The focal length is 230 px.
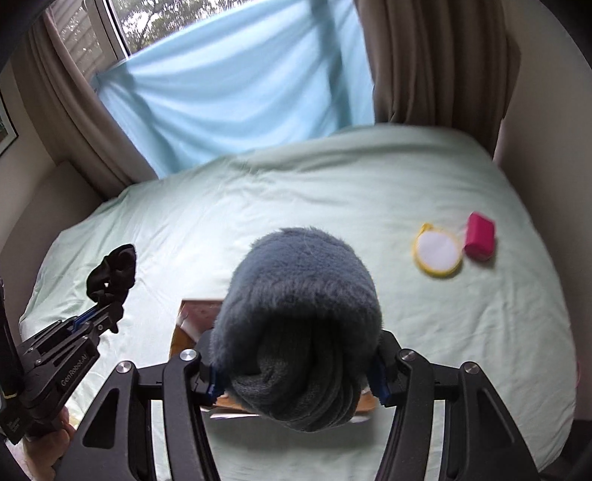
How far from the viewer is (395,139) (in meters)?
0.595

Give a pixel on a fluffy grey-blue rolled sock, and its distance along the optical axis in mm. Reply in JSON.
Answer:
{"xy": [299, 295], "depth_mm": 73}

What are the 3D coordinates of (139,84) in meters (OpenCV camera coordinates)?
(-0.736, -0.754, 0.710)

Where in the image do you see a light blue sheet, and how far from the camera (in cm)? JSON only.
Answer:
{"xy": [239, 82], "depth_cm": 77.4}

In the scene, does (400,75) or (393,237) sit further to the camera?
(400,75)

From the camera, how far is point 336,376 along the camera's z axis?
8.2 cm

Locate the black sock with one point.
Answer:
(113,273)

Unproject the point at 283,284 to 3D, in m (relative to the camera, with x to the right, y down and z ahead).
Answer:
(-0.004, 0.014, 0.075)

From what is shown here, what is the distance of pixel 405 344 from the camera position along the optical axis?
1.070 feet

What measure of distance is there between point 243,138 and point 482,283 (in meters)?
1.055

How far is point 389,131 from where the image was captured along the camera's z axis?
0.616 meters

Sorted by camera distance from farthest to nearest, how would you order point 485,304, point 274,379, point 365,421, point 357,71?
1. point 357,71
2. point 485,304
3. point 365,421
4. point 274,379

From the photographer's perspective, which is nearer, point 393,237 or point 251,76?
point 393,237

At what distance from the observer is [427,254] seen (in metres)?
0.396

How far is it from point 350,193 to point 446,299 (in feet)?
1.113

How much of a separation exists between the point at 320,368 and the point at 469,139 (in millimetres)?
811

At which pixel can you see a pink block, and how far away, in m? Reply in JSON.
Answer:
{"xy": [479, 235], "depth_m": 0.353}

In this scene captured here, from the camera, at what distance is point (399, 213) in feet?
1.598

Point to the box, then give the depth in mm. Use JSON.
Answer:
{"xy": [193, 314], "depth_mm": 386}

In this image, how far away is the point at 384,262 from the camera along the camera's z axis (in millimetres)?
430

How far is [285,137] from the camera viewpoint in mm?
987

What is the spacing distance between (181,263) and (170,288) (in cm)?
7.6
